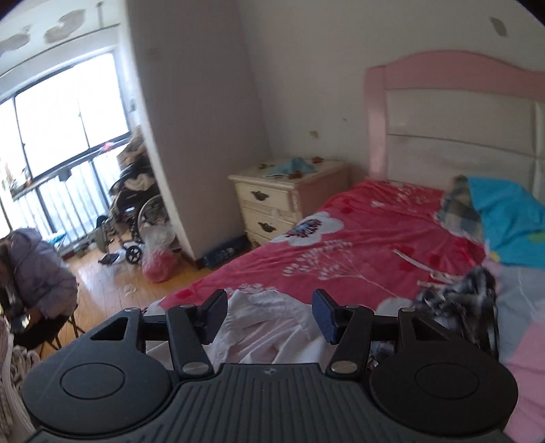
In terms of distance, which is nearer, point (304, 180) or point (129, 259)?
point (304, 180)

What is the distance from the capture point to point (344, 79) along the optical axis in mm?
1036

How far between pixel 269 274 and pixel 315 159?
0.869 m

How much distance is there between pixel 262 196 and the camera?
1268 millimetres

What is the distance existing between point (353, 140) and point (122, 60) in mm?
2854

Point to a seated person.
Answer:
(37, 272)

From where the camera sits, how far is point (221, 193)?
1606 millimetres

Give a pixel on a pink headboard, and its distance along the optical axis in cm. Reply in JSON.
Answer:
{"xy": [453, 64], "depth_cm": 57.1}

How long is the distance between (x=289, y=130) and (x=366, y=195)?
0.833 meters

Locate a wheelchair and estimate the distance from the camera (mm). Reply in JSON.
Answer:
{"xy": [136, 208], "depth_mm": 1722}

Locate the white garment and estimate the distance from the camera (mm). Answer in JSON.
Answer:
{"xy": [266, 327], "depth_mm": 477}

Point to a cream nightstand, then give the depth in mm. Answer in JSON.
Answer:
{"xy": [272, 201], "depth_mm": 1226}

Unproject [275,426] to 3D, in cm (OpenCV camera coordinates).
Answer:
(0.1, 3.8, 3.9)

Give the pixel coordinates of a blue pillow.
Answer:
[511, 218]

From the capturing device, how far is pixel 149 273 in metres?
1.596

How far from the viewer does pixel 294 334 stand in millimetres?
426

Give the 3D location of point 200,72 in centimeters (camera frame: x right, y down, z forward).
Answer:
(-42.7, -98.6, 129.0)

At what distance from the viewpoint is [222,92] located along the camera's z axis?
1.415m

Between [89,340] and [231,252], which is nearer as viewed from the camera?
[89,340]

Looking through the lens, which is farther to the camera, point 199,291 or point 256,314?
point 199,291

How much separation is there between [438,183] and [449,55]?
1.659 feet

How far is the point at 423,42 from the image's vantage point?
0.636 meters

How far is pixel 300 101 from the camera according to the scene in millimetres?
1332
